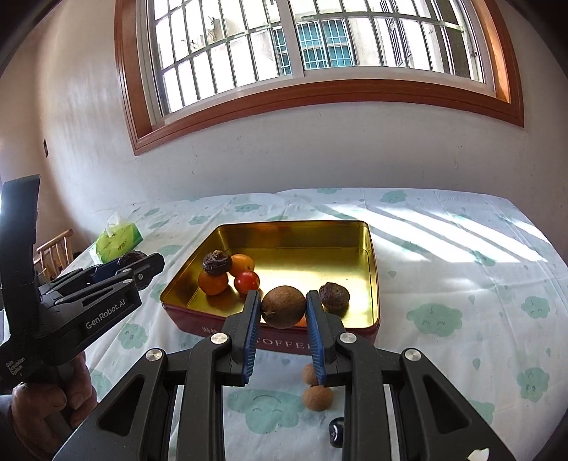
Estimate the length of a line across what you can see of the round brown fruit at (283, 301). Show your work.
Real size ≈ 2.4 cm
Opposite edges: (283, 285), (283, 328)
Apparent size = 328 - 285 = 43 px
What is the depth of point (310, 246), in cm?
33.3
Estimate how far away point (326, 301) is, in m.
0.222
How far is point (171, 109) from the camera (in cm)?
84.8
